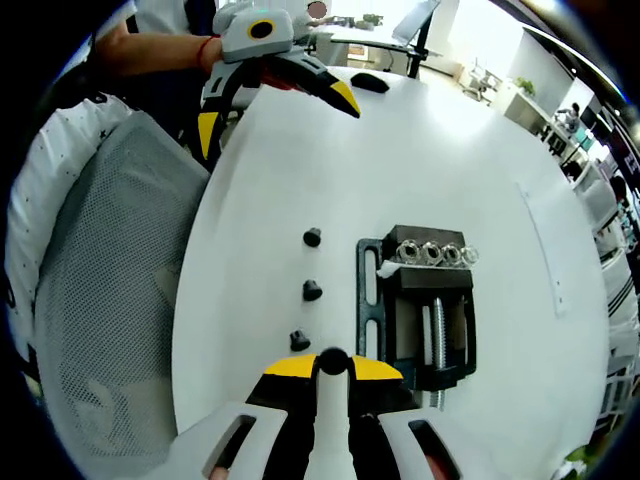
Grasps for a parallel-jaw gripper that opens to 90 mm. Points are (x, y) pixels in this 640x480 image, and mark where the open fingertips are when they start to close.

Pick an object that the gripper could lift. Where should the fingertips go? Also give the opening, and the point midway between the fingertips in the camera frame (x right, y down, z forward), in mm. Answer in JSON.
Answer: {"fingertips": [[294, 238], [331, 237]], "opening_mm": 39, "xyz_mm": [-17, -20, 221]}

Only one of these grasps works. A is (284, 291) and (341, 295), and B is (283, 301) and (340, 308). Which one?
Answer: A

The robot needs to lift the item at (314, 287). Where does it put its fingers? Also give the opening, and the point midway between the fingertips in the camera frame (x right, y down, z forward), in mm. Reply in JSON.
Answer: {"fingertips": [[291, 292], [333, 289]], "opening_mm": 40, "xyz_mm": [-16, 33, 200]}

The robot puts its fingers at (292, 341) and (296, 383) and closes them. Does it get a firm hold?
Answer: No

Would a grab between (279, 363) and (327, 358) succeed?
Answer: No

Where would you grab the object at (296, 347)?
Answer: [[298, 318], [303, 361]]

